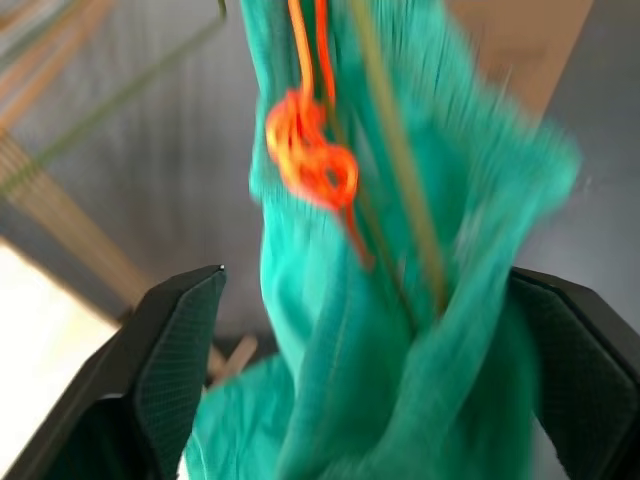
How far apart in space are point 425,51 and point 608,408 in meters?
0.087

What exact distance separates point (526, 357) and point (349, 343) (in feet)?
0.128

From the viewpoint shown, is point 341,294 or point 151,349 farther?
point 341,294

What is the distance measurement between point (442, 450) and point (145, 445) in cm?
5.3

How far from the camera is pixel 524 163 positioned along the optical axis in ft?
0.276

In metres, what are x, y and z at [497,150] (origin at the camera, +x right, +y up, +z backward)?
(0.040, 0.020, -0.087)

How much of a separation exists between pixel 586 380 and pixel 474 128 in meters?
0.056

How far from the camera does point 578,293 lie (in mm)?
75

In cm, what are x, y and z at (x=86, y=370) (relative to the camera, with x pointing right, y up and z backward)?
(-3.7, -2.1, -6.3)

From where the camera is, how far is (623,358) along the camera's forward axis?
62mm

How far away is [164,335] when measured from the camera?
0.069 metres

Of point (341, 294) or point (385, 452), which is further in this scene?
point (341, 294)

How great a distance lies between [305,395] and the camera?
0.096 meters

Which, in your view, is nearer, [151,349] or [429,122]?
[151,349]

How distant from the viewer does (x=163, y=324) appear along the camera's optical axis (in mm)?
70

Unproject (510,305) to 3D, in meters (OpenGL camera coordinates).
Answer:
(0.042, -0.014, -0.085)

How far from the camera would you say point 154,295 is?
78mm

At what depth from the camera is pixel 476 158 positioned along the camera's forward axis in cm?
8.9

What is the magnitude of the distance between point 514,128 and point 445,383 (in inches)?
2.24

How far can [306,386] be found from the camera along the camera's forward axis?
0.097 metres

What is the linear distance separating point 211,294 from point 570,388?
0.076 meters
